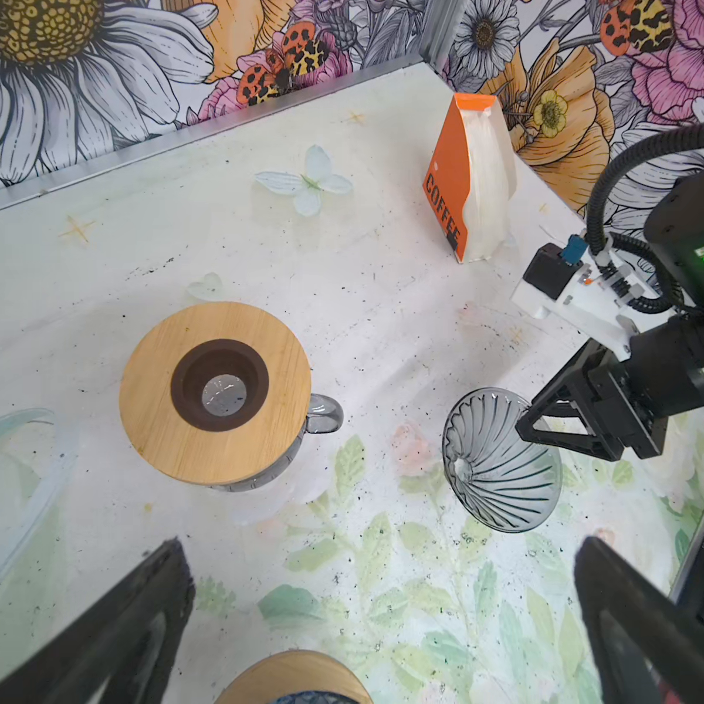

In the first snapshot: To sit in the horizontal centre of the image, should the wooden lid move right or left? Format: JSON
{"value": "right"}

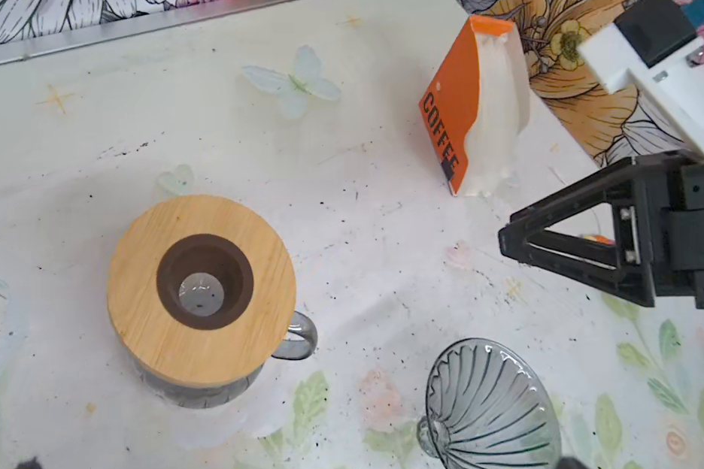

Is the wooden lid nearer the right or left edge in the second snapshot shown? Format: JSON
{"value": "left"}

